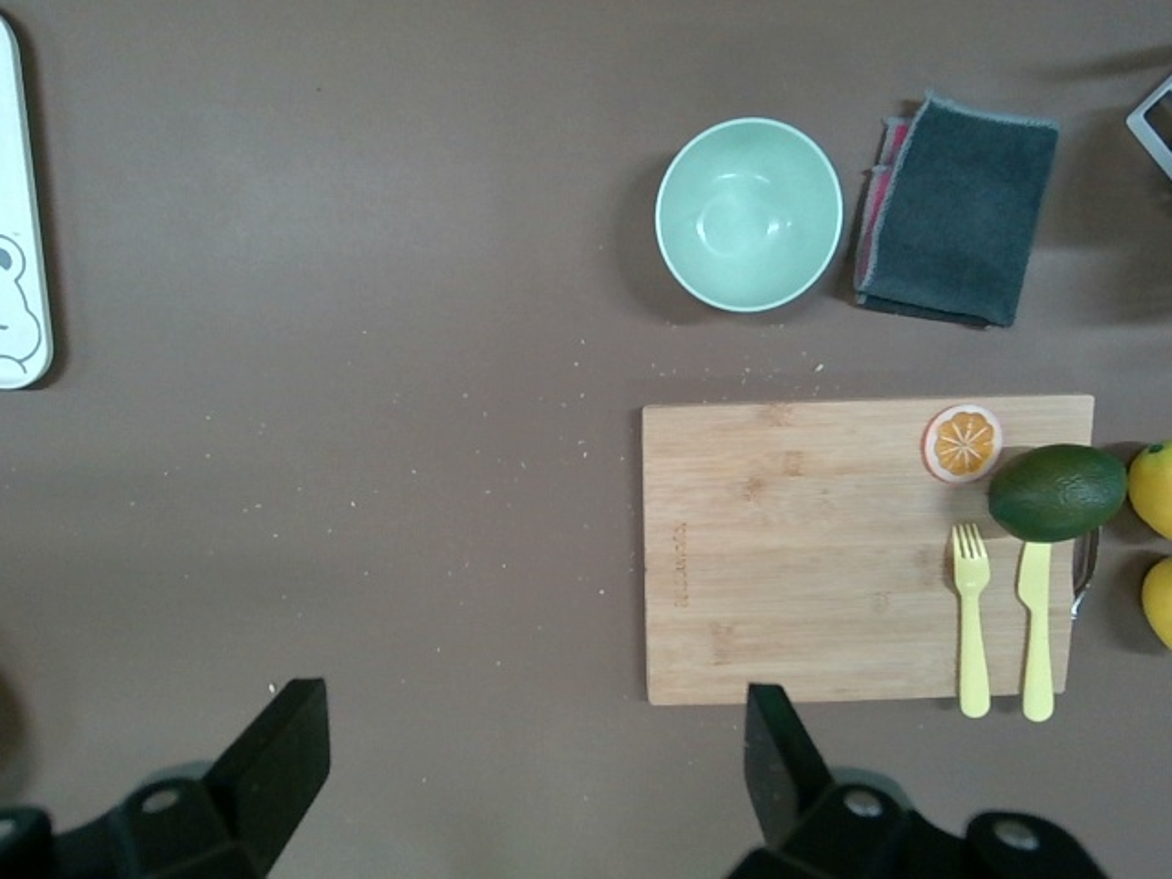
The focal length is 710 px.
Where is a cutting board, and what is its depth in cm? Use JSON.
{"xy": [799, 520], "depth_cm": 52.8}
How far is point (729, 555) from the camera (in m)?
0.535
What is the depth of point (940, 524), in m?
0.527
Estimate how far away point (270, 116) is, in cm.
49.8
